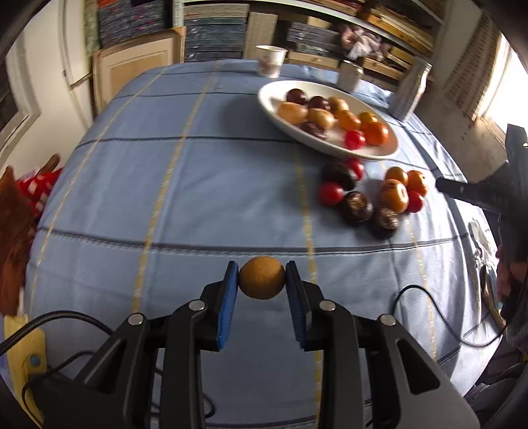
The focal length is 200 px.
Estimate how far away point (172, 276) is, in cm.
16.1
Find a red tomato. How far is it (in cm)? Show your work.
Position in the image: (330, 192)
Endpoints: (331, 181), (331, 205)
Size in pixels = 205 - 181 = 24 px
Real size: about 2.5 cm
Depth = focal length * real size / size in pixels = 200 * 2.5 / 24 = 20.8 cm
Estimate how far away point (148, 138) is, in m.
0.252
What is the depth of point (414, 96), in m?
0.356
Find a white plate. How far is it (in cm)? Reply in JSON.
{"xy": [272, 94], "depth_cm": 31.6}
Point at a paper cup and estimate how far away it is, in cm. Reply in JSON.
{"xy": [270, 55], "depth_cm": 37.6}
